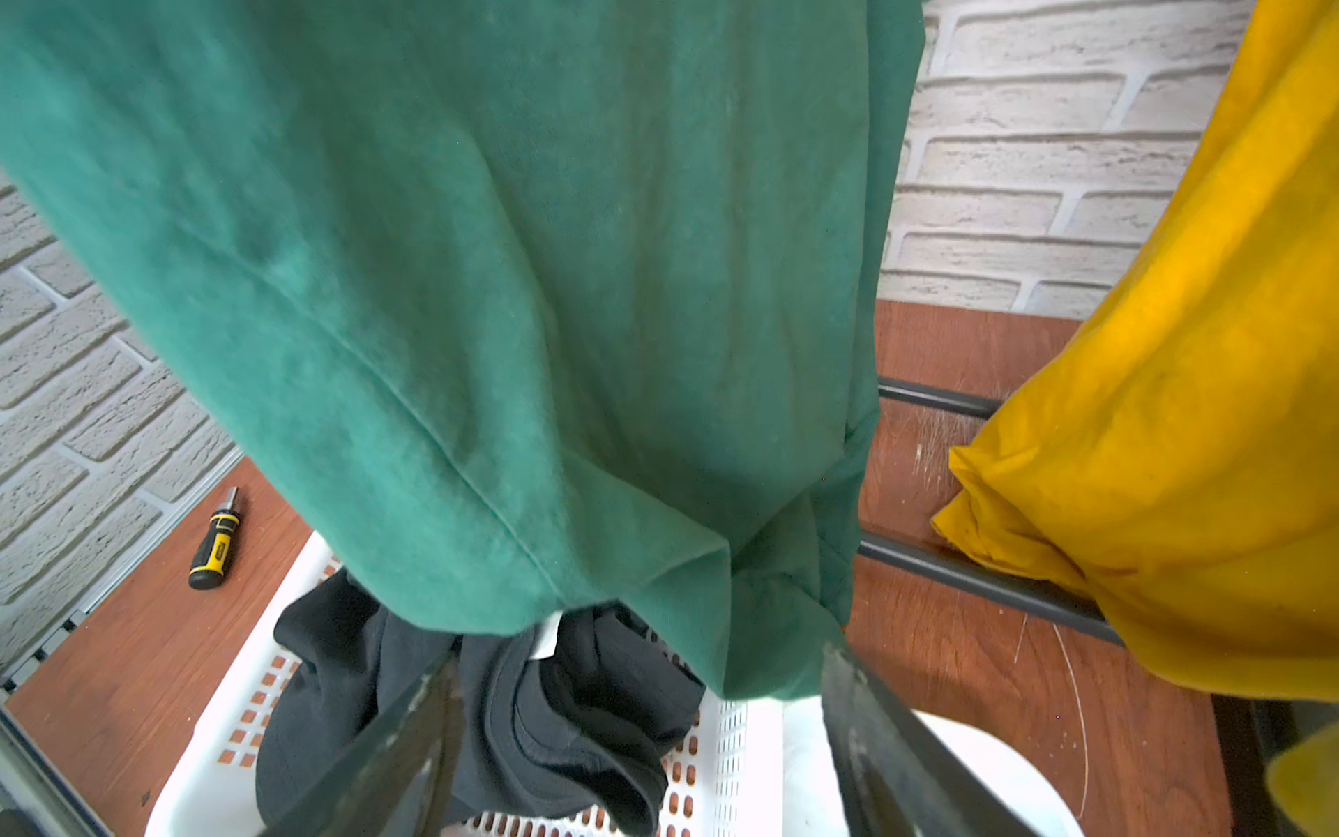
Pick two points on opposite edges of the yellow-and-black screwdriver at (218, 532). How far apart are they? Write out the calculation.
True size ≈ 11.2 cm
Endpoints: (203, 588), (231, 488)
Apparent size = √((231 − 203)² + (588 − 488)²) = 104 px
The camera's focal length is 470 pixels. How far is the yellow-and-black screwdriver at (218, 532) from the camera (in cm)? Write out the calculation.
Distance = focal length × true size ÷ apparent size = 470 × 11.2 ÷ 104 = 50.6 cm
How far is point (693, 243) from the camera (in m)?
0.17
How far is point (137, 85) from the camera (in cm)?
6.5
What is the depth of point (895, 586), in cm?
36.9
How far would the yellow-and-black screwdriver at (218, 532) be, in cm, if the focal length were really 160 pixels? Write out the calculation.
Distance = focal length × true size ÷ apparent size = 160 × 11.2 ÷ 104 = 17.2 cm
